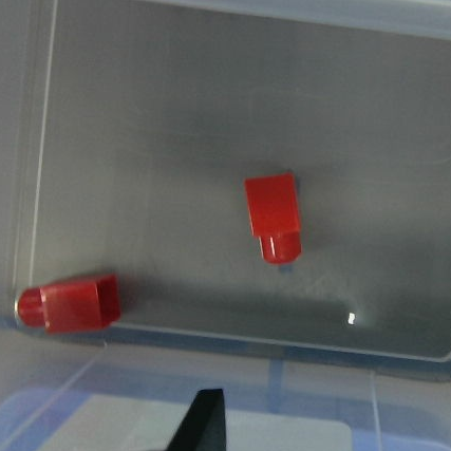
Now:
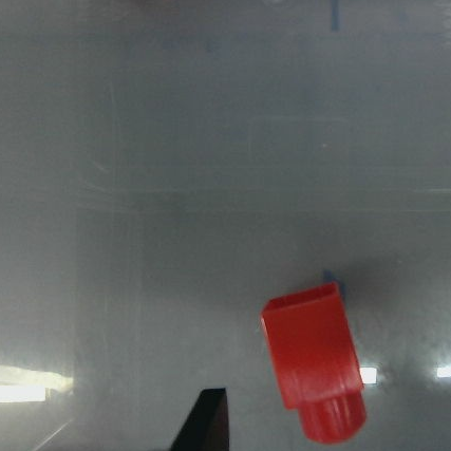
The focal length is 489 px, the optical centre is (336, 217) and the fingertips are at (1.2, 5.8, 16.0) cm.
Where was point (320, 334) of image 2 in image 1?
[279, 195]
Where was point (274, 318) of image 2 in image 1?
[252, 183]
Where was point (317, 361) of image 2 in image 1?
[275, 211]
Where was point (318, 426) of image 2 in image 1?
[272, 249]
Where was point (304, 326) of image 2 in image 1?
[269, 190]
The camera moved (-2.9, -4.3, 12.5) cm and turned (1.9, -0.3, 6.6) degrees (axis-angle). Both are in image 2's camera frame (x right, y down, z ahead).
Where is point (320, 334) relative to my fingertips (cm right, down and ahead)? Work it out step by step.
Match in image 1: (279, 195)
Lens distortion: small
Without the rotation = (279, 195) rotated by (-1.9, 0.3, -6.6) degrees = (280, 218)
Parallax in y = 218 - 334 = -116 px
Pixels from centre = 218 - 217 = 1 px
Depth = (focal length × move down - pixels from centre × move ahead) / parallax = (489 × (-4.3) - 1 × 12.5) / (-116) = (-2102.7 - 12.5) / (-116) = -2115.2 / (-116) = 18.2 cm
Right of the camera = (x - centre x) × depth / focal length = (320 - 336) × 18.2 / 489 = -0.6 cm
Down from the camera = (y - centre y) × depth / focal length = (334 - 217) × 18.2 / 489 = 4.4 cm
From the fingertips = (right, down, depth) - fingertips = (-0.6, 4.4, 18.2) - (1.2, 5.8, 16.0) = (-1.8, -1.4, 2.2) cm
Between the fingers? no
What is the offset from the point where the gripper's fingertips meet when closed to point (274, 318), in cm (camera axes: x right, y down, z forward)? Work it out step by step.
Match in image 1: (252, 183)
Lens distortion: small
Without the rotation = (252, 183) rotated by (-1.9, 0.3, -6.6) degrees = (252, 209)
Parallax in y = 209 - 318 = -109 px
Pixels from centre = 209 - 217 = -8 px
Depth = (focal length × move down - pixels from centre × move ahead) / parallax = (489 × (-4.3) - (-8) × 12.5) / (-109) = (-2102.7 - (-100)) / (-109) = -2002.7 / (-109) = 18.4 cm
Right of the camera = (x - centre x) × depth / focal length = (274 - 336) × 18.4 / 489 = -2.3 cm
Down from the camera = (y - centre y) × depth / focal length = (318 - 217) × 18.4 / 489 = 3.8 cm
From the fingertips = (right, down, depth) - fingertips = (-2.3, 3.8, 18.4) - (1.2, 5.8, 16.0) = (-3.5, -2.0, 2.4) cm
Between the fingers? no
